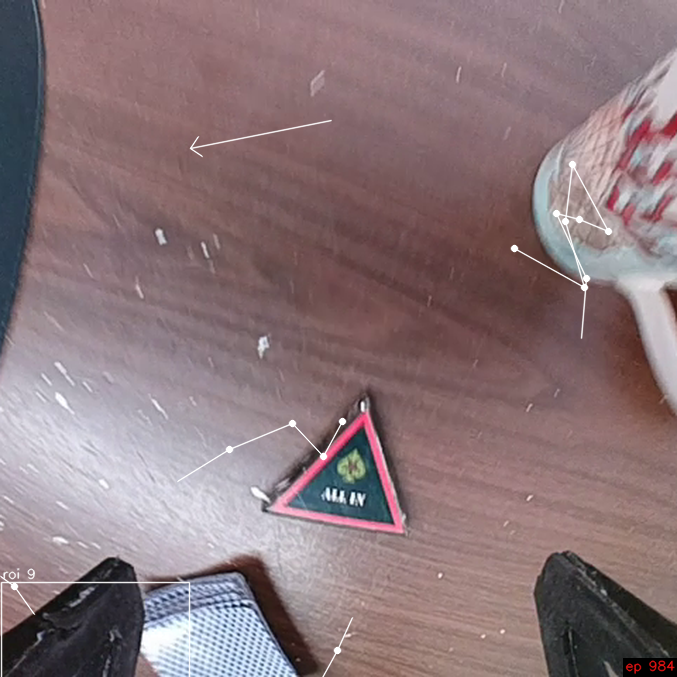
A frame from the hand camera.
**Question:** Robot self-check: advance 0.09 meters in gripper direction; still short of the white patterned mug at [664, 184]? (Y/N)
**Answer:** N.

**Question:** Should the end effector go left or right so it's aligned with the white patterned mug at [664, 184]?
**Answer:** Right.

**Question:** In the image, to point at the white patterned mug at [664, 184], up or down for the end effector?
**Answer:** Up.

